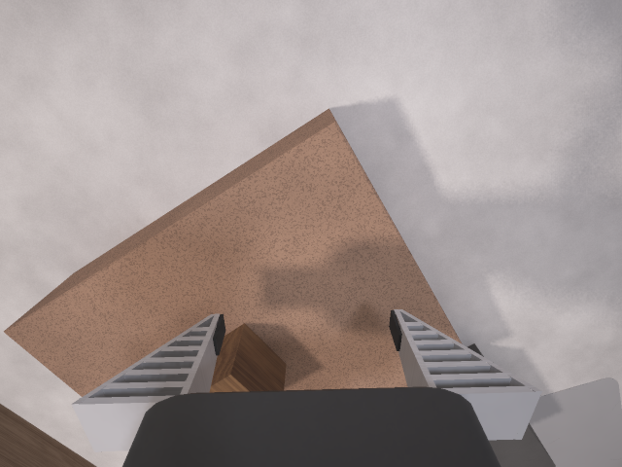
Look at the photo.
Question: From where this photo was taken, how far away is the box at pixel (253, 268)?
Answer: Close to 175mm.

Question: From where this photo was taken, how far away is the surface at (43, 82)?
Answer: Close to 200mm.

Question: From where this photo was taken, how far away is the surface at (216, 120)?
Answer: Close to 208mm.

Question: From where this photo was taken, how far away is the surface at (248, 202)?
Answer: Close to 161mm.

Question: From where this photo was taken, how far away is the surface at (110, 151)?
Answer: Close to 216mm.

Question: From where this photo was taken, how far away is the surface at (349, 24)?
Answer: Close to 188mm.

